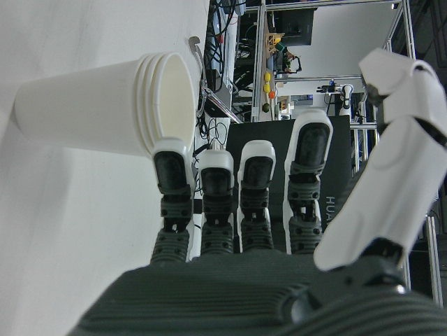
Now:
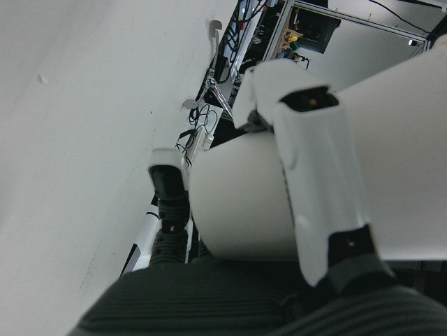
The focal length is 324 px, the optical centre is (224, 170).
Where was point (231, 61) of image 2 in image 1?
[221, 72]
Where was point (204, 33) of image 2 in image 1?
[187, 50]
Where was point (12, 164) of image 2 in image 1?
[67, 172]
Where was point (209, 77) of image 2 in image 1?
[203, 87]
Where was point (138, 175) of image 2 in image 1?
hidden
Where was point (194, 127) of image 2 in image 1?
[207, 141]
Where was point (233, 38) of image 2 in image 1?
[216, 51]
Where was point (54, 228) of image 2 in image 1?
[111, 228]
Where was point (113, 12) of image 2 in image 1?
[107, 46]
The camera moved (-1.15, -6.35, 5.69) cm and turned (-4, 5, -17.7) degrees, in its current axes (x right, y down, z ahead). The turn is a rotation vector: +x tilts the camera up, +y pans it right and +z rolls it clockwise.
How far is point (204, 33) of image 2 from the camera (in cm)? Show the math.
Same point in image 1: (187, 50)
Lens distortion: small
With the camera's turn undone = (187, 50) rotated by (4, -5, 17.7) degrees = (200, 12)
Disparity in y = 12 - 33 = -21 px
Pixels from centre = 12 - 170 = -158 px
Depth = (focal length × move down - pixels from centre × move ahead) / disparity = (324 × (-6.35) - (-158) × 5.69) / (-21) = (-2057.4 - (-899.02)) / (-21) = -1158.38 / (-21) = 55.2 cm
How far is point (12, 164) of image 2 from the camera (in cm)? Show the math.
Same point in image 1: (67, 172)
Lens distortion: small
With the camera's turn undone = (67, 172) rotated by (4, -5, 17.7) degrees = (40, 94)
Disparity in y = 94 - 164 = -70 px
Pixels from centre = 94 - 170 = -76 px
Depth = (focal length × move down - pixels from centre × move ahead) / disparity = (324 × (-6.35) - (-76) × 5.69) / (-70) = (-2057.4 - (-432.44)) / (-70) = -1624.96 / (-70) = 23.2 cm
